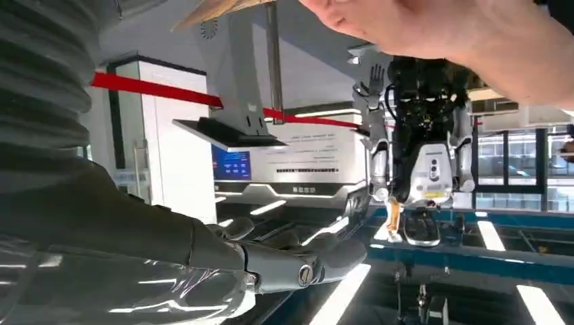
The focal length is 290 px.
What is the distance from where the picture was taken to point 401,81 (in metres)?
1.75

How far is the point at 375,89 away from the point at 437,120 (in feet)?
1.35

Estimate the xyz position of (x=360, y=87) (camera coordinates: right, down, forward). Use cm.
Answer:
(45.0, -47.7, 180.1)

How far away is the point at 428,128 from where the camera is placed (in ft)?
5.79

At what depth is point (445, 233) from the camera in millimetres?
3659

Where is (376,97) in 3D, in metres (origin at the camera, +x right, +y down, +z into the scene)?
(0.534, -0.399, 1.749)

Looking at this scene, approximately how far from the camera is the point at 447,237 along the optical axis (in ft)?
11.91

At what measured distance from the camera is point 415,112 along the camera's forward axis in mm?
1737

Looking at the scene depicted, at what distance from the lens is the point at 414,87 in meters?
1.75

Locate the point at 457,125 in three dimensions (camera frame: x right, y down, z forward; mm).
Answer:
(1036, -237, 1774)

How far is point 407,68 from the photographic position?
1745mm

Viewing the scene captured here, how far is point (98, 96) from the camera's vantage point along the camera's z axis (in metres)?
3.31

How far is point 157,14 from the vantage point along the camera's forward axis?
7.253ft
